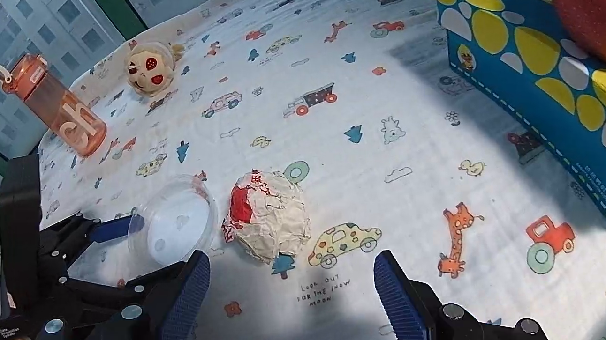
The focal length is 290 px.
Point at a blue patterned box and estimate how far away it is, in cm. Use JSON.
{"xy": [518, 58], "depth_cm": 13.3}
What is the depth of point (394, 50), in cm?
27.1
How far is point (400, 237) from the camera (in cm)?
17.5
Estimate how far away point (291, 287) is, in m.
0.185
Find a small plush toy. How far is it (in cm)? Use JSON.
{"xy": [150, 62], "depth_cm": 36.8}
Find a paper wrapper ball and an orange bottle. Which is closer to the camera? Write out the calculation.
Paper wrapper ball: pixel (268, 217), depth ≈ 17.3 cm
Orange bottle: pixel (56, 107), depth ≈ 33.3 cm
Comparison: 17.3 < 33.3
Closer to the camera: paper wrapper ball
